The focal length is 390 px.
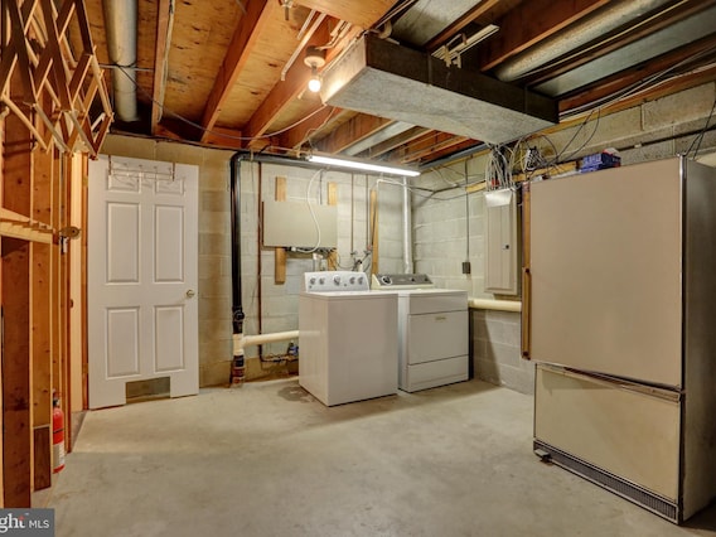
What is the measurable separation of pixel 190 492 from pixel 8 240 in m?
1.45

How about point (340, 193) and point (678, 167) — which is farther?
point (340, 193)

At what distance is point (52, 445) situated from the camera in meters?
2.12

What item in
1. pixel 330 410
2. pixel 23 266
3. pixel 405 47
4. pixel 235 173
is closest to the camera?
pixel 23 266

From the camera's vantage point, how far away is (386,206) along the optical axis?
16.0 feet

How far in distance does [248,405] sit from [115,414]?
103 cm

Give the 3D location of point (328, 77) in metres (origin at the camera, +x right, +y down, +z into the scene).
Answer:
(-0.17, -1.14, 2.35)

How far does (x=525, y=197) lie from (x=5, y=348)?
8.89 ft

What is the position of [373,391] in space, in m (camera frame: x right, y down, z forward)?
(0.14, 1.08, 3.46)

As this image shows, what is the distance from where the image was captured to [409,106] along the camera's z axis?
2.48 m

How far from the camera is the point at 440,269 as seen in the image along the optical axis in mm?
4533

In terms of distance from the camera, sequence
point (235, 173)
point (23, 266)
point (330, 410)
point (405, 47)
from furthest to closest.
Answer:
point (235, 173)
point (330, 410)
point (405, 47)
point (23, 266)

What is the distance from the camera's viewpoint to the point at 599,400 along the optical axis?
2.03 m

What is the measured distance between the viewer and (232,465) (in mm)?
2328

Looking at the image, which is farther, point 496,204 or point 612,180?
point 496,204

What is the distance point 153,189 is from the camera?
11.6 feet

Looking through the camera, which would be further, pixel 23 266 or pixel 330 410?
pixel 330 410

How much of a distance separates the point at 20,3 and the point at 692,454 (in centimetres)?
334

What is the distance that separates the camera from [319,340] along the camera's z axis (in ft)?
11.2

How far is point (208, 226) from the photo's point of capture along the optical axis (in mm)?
3930

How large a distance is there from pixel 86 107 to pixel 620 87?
318cm

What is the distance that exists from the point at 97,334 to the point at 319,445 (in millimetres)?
2123

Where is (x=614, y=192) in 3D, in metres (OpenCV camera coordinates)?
(1.29, -0.38, 1.94)
